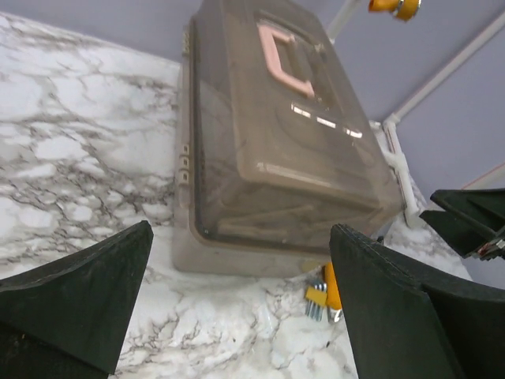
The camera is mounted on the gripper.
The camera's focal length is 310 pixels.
Is the pink handle located at [269, 33] at a distance of less than 0.15 m from the tips of the gripper fingers? Write 1 for yes and 0 for no. Answer: 0
